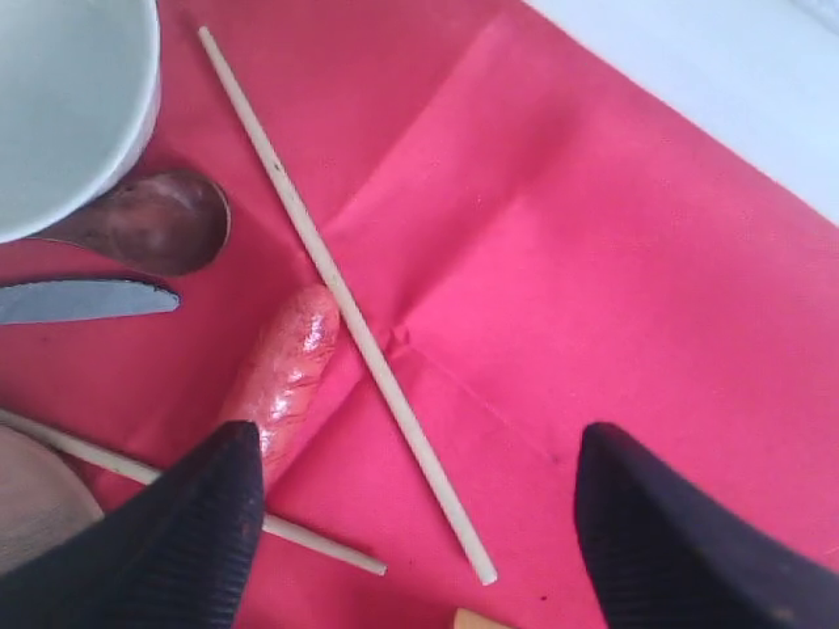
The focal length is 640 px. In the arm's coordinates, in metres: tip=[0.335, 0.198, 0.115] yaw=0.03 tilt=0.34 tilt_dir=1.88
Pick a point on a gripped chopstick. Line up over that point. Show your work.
Gripped chopstick: pixel (403, 413)
Spot straight below the gripper: (446, 366)
Gap right in the image ≈ -0.017 m
Gap up in the image ≈ -0.018 m
Image right, in the arm's axes = (cos(yaw), sin(yaw)) = (cos(0.03), sin(0.03)) = (1.000, 0.030)
Image up, in the arm's axes = (-sin(yaw), cos(yaw)) = (-0.030, 1.000)
Move = gap right * image right + gap up * image up = -0.017 * (1.000, 0.030) + (-0.018) * (-0.030, 1.000) = (-0.016, -0.019) m
Goal = tip + move = (0.335, 0.198) + (-0.016, -0.019) = (0.319, 0.179) m
Distance to move = sqrt((-0.016)^2 + (-0.019)^2) = 0.025 m
Lined up to begin with (within 0.02 m)? 0.025 >= 0.02, so no
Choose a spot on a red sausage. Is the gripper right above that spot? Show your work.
Red sausage: pixel (278, 379)
Spot straight below the gripper: (446, 366)
Gap right in the image ≈ -0.058 m
Gap up in the image ≈ -0.002 m
Image right, in the arm's axes = (cos(yaw), sin(yaw)) = (cos(0.03), sin(0.03)) = (1.000, 0.030)
Image up, in the arm's axes = (-sin(yaw), cos(yaw)) = (-0.030, 1.000)
Move = gap right * image right + gap up * image up = -0.058 * (1.000, 0.030) + (-0.002) * (-0.030, 1.000) = (-0.058, -0.004) m
Goal = tip + move = (0.335, 0.198) + (-0.058, -0.004) = (0.277, 0.194) m
Distance to move = sqrt((-0.058)^2 + (-0.004)^2) = 0.058 m
Lined up (within 0.02 m)? 0.058 >= 0.02, so no
